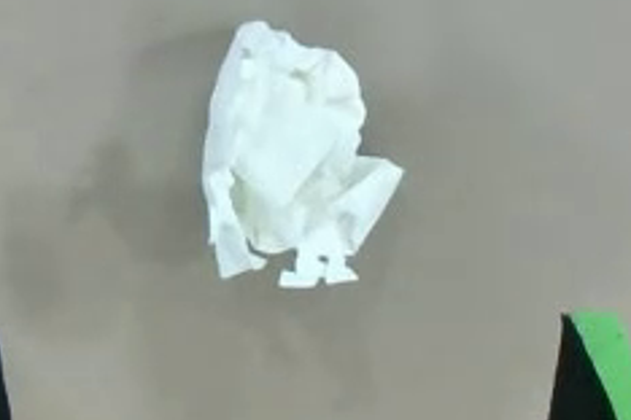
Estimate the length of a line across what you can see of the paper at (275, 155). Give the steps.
Physical span ≈ 5.0 cm
Edge pixels: (207, 145), (399, 174)
Apparent span = sqrt((399 - 207)^2 + (174 - 145)^2) = 194 px
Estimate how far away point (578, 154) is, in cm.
26.0
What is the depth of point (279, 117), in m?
0.226
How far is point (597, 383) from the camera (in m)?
0.113
